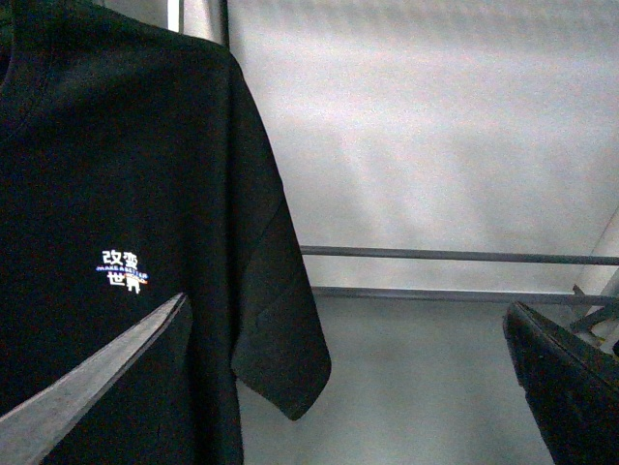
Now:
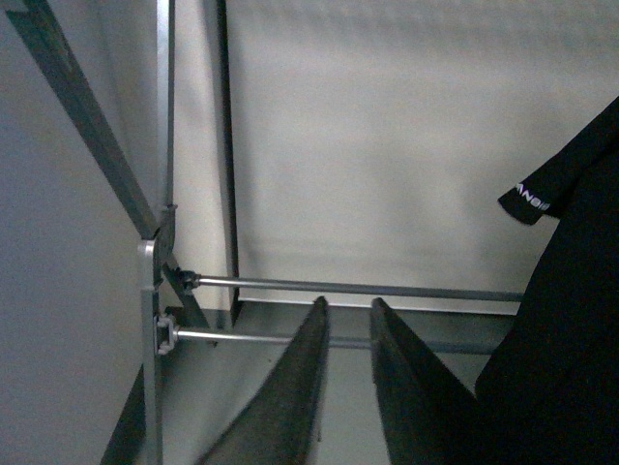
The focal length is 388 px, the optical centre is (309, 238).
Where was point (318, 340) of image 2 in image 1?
on the gripper
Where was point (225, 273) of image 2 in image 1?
hidden
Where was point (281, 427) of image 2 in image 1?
on the gripper
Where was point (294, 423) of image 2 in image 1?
on the gripper
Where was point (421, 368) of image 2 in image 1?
on the gripper
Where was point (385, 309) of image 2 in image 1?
on the gripper
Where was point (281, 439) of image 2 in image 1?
on the gripper
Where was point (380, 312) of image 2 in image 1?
on the gripper
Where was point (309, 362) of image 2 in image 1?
on the gripper
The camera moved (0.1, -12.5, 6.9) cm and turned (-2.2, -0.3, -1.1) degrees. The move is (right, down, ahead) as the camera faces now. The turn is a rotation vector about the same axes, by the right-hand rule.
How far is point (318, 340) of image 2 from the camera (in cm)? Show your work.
Match in image 1: it moves with the camera, so can't triangulate
Depth by eye ≈ 7.9 cm
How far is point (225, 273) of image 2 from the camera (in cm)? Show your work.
Match in image 1: hidden, so can't triangulate
Depth by eye ≈ 143.3 cm
